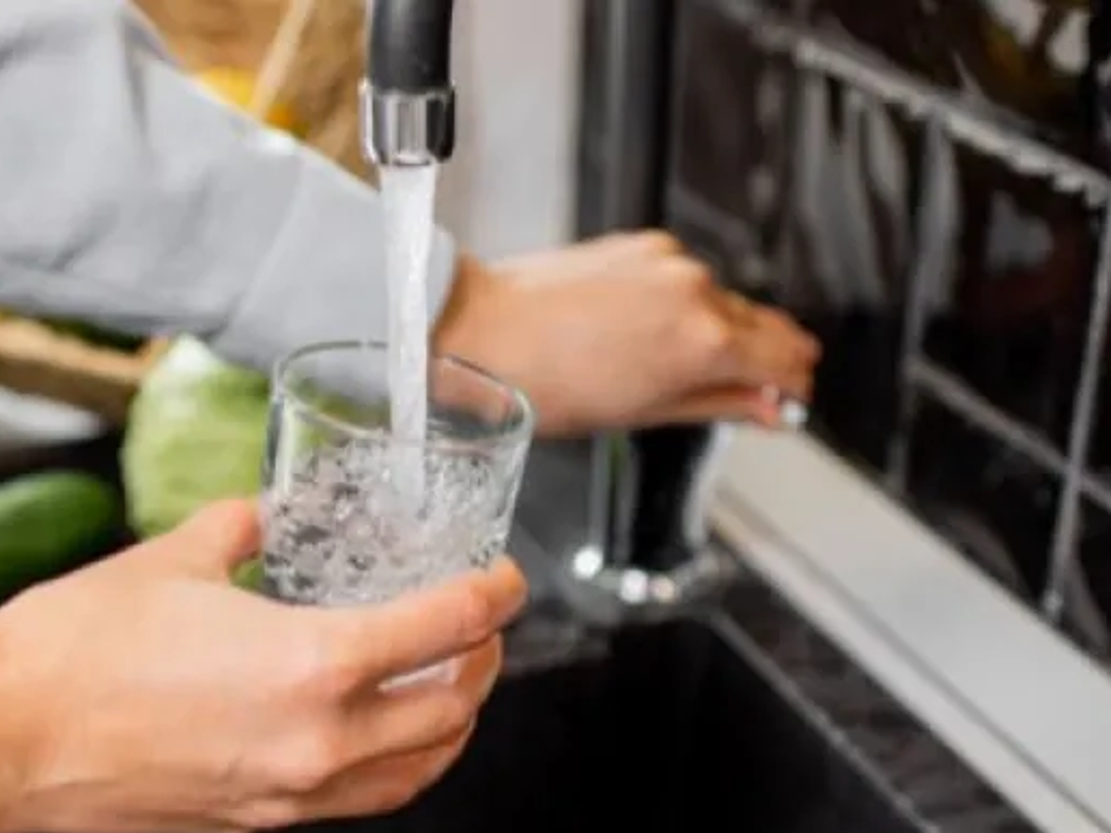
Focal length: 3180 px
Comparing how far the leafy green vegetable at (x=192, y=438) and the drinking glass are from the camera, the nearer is the drinking glass.
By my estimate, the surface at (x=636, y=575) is 1.305m from the camera.
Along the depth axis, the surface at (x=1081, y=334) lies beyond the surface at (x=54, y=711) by 0.218m.
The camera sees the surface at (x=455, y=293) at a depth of 1.198m.
